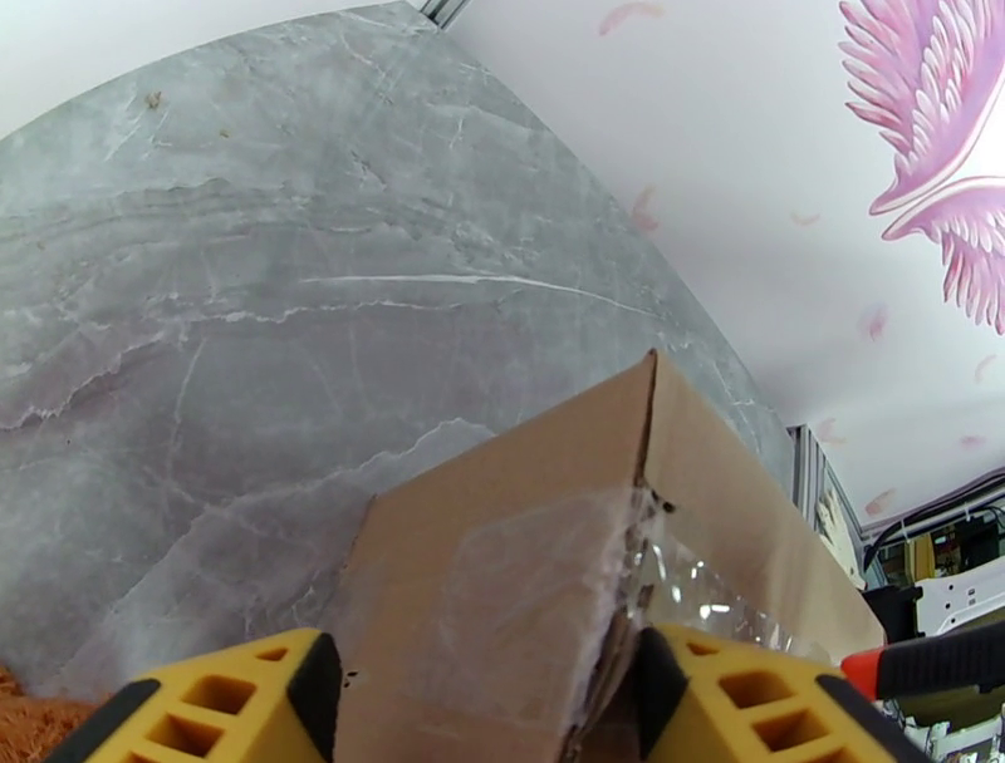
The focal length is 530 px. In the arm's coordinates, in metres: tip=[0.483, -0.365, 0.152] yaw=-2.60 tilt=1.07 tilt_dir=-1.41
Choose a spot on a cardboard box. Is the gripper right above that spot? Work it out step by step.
Cardboard box: at (503, 564)
Going straight down, the gripper lands at: (301, 634)
Error right in the picture ≈ 0.015 m
Error up in the picture ≈ 0.021 m
Picture right, in the arm's axes = (cos(yaw), sin(yaw)) = (cos(-2.60), sin(-2.60)) = (-0.857, -0.516)
Picture up, in the arm's axes = (-sin(yaw), cos(yaw)) = (0.516, -0.857)
Move = error right × picture right + error up × picture up = 0.015 × (-0.857, -0.516) + 0.021 × (0.516, -0.857) = (-0.002, -0.026) m
Target = tip + move = (0.483, -0.365) + (-0.002, -0.026) = (0.481, -0.391) m
Distance to move = √((-0.002)² + (-0.026)²) = 0.026 m
Lined up (within 0.02 m)? 0.026 ≥ 0.02, so no
